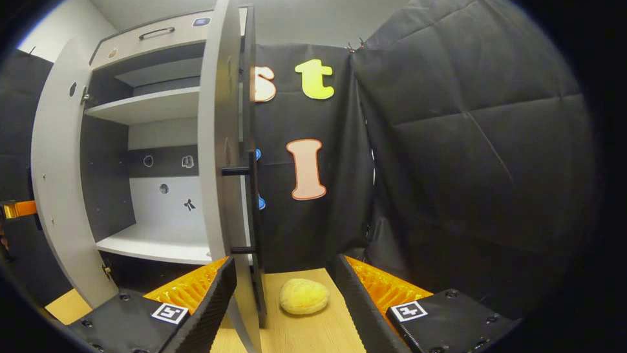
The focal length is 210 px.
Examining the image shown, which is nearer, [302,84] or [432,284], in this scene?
[432,284]

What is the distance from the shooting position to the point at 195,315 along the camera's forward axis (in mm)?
61

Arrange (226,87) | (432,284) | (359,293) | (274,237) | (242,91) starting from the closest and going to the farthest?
1. (359,293)
2. (226,87)
3. (242,91)
4. (432,284)
5. (274,237)

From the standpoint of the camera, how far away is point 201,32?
0.352 meters

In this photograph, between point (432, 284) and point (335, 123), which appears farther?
point (335, 123)

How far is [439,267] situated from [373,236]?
19.81 inches

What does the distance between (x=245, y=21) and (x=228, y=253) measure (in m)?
0.625

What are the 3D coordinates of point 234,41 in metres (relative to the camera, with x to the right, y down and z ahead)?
(-0.124, -0.261, 0.264)

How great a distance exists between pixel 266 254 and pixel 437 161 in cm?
94.6

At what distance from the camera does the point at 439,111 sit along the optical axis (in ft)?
1.843

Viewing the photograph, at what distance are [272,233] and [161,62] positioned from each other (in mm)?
996

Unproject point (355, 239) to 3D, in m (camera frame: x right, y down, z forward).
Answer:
(0.245, 0.404, 1.120)

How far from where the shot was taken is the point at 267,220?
1.025m

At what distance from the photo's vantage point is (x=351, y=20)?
3.558 feet

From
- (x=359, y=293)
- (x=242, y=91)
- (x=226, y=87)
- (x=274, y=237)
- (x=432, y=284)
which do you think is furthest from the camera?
(x=274, y=237)

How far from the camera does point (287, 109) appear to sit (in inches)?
41.76

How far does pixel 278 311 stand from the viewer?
612mm

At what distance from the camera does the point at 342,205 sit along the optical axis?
112.9cm

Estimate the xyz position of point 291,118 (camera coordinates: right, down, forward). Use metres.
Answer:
(-0.114, -0.351, 1.065)

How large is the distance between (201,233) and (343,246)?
782mm

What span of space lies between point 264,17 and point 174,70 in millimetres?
1014

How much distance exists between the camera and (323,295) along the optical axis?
0.622 m

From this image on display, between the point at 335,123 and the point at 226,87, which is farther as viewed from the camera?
the point at 335,123
